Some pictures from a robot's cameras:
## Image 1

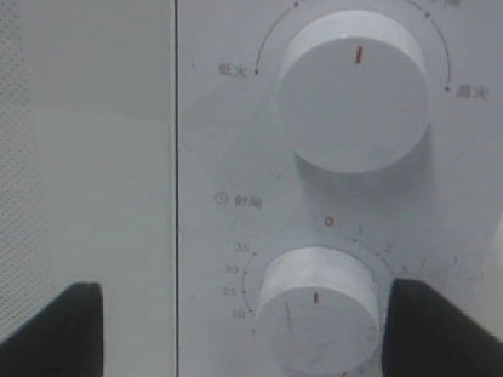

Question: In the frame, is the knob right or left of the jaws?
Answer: right

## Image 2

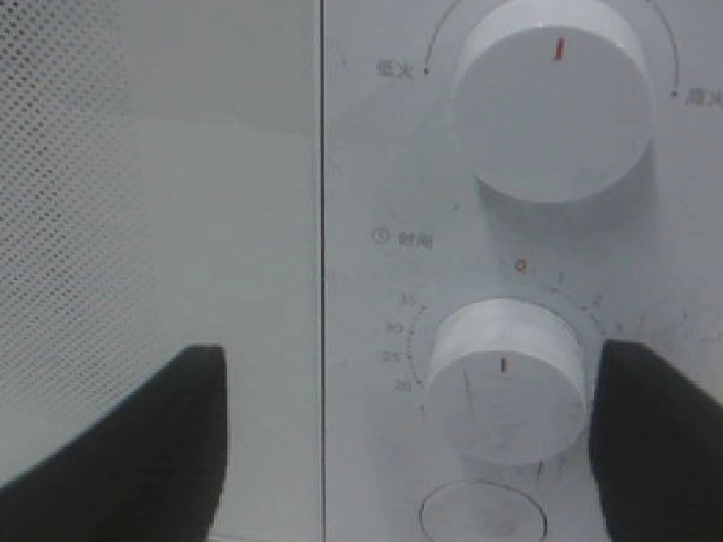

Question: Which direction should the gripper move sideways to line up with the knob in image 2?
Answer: right

